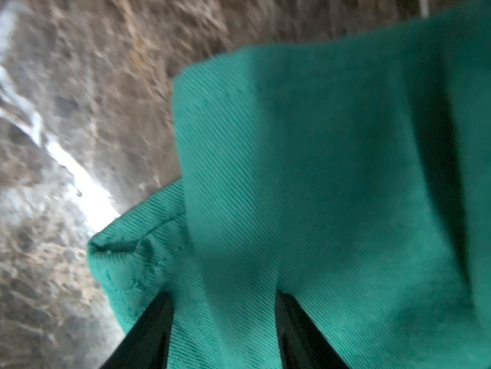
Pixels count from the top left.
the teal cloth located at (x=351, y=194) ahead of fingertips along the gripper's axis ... 18 mm.
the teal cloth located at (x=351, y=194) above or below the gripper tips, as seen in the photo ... Above.
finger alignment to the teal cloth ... 55 mm to the right and 43 mm up.
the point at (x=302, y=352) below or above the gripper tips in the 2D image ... Below.
